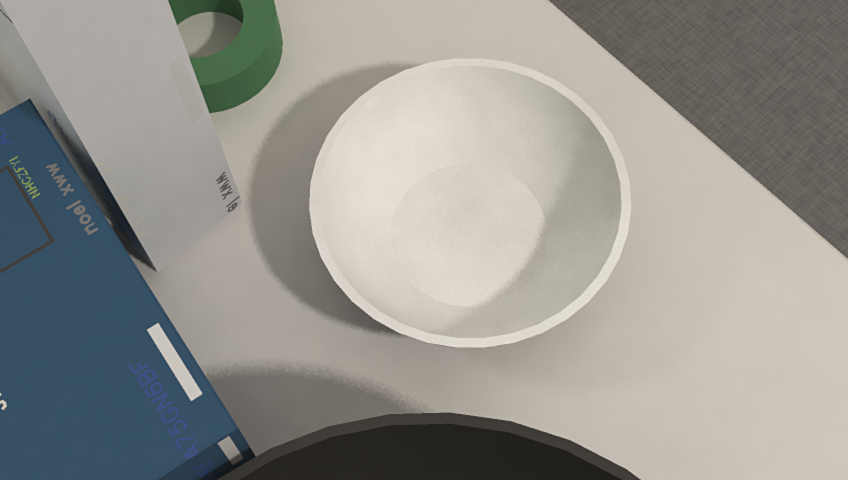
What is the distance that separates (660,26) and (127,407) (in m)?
1.24

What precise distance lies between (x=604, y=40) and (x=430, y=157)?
1067 millimetres

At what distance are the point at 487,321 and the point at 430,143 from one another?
0.223 feet

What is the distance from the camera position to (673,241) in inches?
16.50

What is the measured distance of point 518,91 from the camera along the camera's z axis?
16.30 inches

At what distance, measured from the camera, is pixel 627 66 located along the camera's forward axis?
4.715ft

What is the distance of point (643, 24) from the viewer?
146.0 cm

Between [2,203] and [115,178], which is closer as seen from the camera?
[2,203]

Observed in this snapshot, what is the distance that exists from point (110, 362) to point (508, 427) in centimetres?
10.4

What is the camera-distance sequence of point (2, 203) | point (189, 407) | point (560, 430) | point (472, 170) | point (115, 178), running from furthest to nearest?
1. point (472, 170)
2. point (560, 430)
3. point (115, 178)
4. point (2, 203)
5. point (189, 407)

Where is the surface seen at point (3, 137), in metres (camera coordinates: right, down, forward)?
(-0.117, -0.028, 0.343)

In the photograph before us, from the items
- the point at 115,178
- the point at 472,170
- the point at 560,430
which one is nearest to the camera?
the point at 115,178

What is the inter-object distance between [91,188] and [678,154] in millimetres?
200

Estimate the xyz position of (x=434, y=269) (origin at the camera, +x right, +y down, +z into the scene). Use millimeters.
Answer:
(4, 10, 413)

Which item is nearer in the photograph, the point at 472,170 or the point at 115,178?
the point at 115,178

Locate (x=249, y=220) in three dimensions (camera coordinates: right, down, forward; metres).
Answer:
(-0.060, -0.007, 0.426)

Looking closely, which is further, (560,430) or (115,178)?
(560,430)

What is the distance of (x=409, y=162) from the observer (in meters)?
0.42

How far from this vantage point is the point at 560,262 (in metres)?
0.41

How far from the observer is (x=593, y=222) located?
0.40 meters

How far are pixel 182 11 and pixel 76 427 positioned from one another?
0.20 m

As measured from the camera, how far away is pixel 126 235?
1.365 ft

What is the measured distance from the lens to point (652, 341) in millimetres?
405
